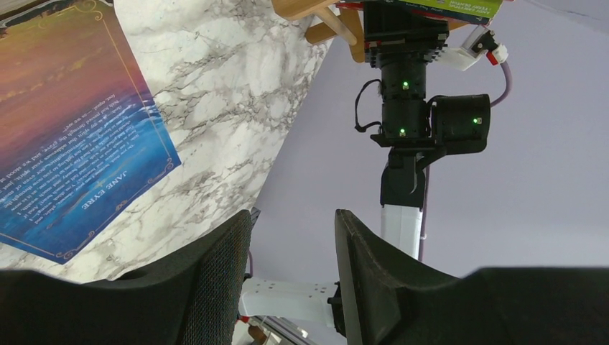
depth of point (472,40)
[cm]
Depth: 38.6 cm.

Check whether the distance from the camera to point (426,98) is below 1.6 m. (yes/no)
yes

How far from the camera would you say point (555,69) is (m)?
Approximately 0.631 m.

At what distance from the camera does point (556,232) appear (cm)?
The camera is 69.5 cm from point (556,232).

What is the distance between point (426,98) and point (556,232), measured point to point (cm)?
Roughly 41.9 cm in a straight line.

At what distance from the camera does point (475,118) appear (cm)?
It's about 36.8 cm away.

